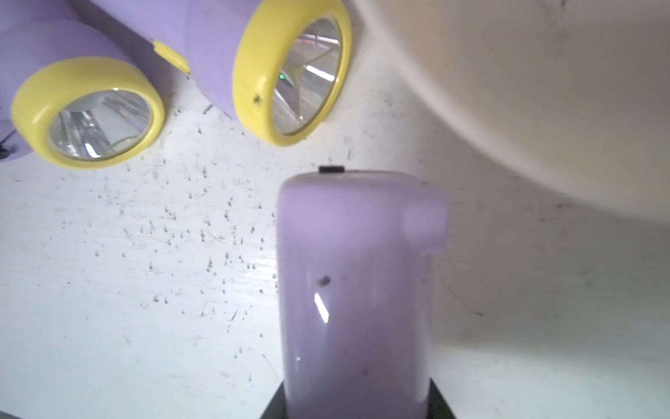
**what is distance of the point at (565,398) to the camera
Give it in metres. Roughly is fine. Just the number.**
0.11

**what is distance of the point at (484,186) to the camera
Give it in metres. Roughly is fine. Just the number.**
0.11

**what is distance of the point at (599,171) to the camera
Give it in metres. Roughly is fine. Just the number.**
0.09

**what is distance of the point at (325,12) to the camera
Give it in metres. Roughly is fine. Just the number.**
0.08

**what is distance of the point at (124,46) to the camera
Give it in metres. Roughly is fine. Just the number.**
0.15

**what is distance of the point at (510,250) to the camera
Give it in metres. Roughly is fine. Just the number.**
0.11

